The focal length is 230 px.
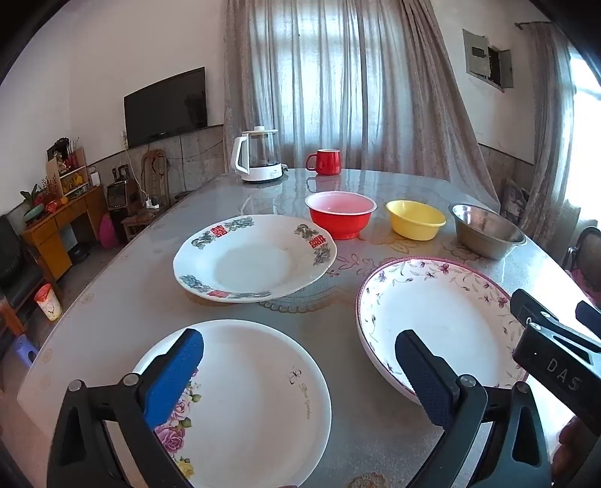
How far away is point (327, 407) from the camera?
122 mm

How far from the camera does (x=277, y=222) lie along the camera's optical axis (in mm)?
349

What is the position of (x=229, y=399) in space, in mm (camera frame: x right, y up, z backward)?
(-52, -104, -147)

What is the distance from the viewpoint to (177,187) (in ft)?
6.645

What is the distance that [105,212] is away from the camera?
199.5cm

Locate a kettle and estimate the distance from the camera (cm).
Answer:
(259, 158), 65.2 cm

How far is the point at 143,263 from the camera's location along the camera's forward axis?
12.57 inches

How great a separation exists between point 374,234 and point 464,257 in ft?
0.548

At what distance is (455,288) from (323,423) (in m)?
0.229

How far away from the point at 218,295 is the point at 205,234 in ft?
0.473

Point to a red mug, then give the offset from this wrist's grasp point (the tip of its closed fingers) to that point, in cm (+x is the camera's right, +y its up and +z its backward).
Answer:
(327, 161), offset (9.7, 36.9, -58.9)

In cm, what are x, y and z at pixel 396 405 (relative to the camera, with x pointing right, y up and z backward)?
(7.7, -11.3, -14.4)

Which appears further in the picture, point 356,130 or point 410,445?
point 356,130

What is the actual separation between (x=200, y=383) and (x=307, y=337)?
0.106 m

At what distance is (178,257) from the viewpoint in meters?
0.259

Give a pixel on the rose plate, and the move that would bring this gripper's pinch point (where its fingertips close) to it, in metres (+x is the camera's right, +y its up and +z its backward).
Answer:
(255, 405), offset (-0.031, -0.070, -0.012)

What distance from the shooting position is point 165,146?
1.790 m

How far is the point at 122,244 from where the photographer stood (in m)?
2.140

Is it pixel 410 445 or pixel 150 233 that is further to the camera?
pixel 150 233

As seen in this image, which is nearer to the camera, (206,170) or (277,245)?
(277,245)
